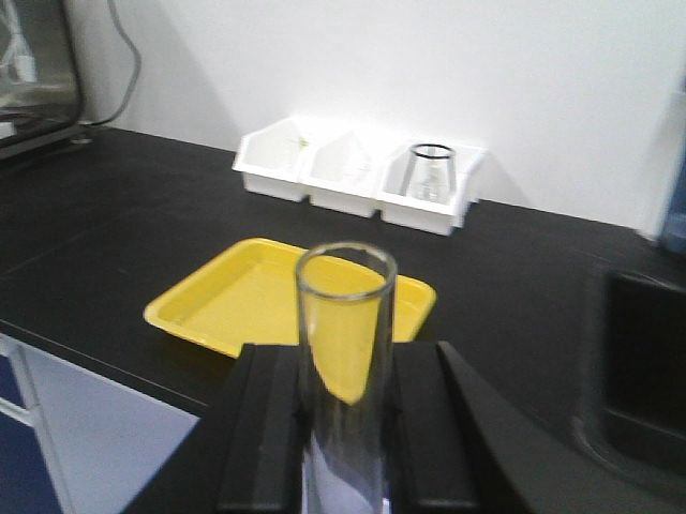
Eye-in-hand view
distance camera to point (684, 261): 91.6 centimetres
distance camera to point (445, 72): 107.3 centimetres
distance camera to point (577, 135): 101.7 centimetres
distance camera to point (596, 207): 105.4 centimetres
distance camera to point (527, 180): 109.1 centimetres
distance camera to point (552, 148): 104.5 centimetres
